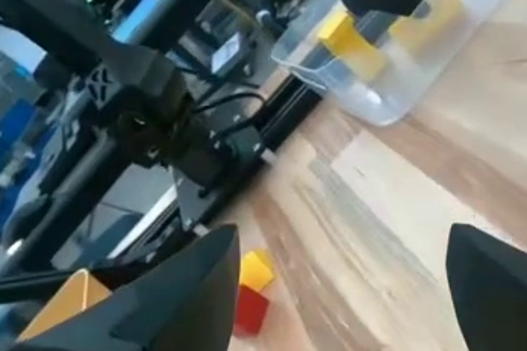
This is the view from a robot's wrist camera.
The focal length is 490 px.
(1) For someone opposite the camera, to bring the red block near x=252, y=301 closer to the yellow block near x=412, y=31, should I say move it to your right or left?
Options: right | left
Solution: left
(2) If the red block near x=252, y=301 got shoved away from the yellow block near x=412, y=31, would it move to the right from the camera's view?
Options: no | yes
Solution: no
